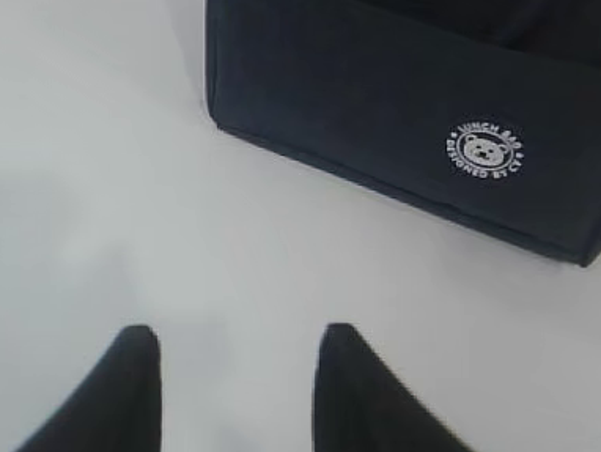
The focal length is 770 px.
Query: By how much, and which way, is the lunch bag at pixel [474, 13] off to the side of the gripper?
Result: 9.1cm right
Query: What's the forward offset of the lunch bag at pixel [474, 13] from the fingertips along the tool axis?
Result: 19.5cm
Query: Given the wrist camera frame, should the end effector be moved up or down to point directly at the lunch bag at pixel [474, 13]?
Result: Up
